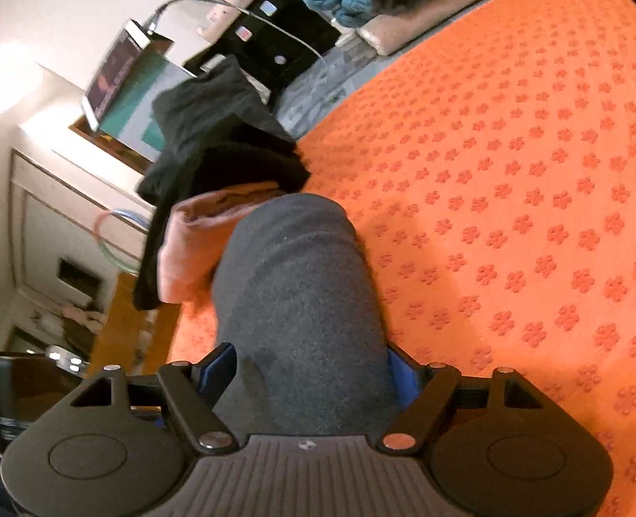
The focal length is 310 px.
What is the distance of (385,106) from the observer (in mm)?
308

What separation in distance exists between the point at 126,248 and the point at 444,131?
133.87 inches

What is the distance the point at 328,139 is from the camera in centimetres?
37.4

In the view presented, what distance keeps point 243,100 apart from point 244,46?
1.826 ft

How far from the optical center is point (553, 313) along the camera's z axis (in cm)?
10.3

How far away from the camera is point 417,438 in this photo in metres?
0.054

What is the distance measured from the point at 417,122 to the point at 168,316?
615mm

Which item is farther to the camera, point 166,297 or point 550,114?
point 166,297

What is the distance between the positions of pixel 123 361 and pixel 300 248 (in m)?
0.589

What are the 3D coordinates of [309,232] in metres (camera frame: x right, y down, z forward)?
(-0.005, -0.014, 0.161)

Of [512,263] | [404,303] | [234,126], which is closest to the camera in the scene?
[512,263]

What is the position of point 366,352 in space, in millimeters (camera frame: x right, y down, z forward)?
(19, 36, 114)

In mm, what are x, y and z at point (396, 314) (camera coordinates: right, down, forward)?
(44, 31, 169)

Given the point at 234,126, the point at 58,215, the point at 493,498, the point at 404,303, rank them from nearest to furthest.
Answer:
the point at 493,498, the point at 404,303, the point at 234,126, the point at 58,215

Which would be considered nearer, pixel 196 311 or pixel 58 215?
pixel 196 311

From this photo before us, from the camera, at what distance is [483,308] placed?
13.2cm

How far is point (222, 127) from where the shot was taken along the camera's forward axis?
28.4 cm

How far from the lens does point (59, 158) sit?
80.99 inches

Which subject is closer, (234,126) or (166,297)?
(234,126)

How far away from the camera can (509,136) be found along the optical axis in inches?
6.47

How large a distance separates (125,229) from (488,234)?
324.1cm

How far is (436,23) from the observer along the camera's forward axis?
1.105 feet

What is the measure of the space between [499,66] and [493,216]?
164 mm
